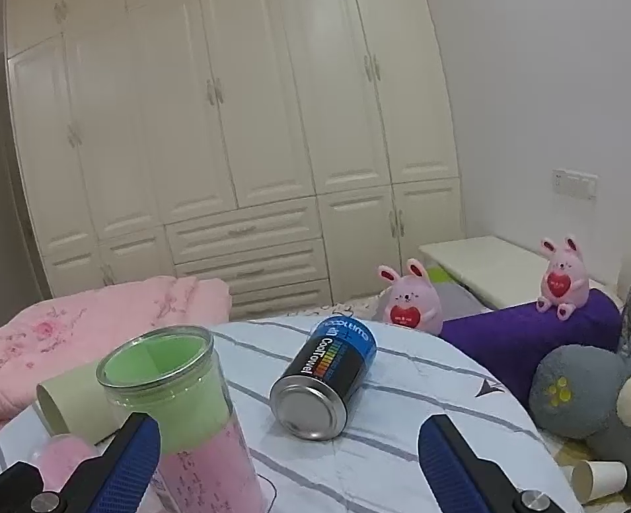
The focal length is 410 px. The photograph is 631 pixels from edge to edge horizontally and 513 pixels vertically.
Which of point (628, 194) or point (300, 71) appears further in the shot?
point (300, 71)

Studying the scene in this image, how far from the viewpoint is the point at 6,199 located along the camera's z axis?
9.225ft

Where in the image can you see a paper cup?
[600, 480]

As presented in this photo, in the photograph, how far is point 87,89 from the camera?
1.80m

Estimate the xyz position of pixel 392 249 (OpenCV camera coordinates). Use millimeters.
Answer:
(409, -42, 2141)

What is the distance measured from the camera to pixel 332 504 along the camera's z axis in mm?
230

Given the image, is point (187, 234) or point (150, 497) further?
point (187, 234)

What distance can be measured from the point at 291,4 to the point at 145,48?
772mm

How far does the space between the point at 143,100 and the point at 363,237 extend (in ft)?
4.40

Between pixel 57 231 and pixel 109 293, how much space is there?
2.726 feet

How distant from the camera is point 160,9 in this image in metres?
1.75

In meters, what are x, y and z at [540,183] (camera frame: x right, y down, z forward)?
(0.838, -0.297, 1.349)

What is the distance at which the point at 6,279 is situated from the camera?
8.713 feet

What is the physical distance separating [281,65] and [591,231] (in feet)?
5.12

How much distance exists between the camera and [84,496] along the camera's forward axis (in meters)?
0.06

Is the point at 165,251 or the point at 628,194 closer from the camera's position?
the point at 628,194

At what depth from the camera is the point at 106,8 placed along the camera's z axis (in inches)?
66.94

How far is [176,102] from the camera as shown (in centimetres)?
187.3
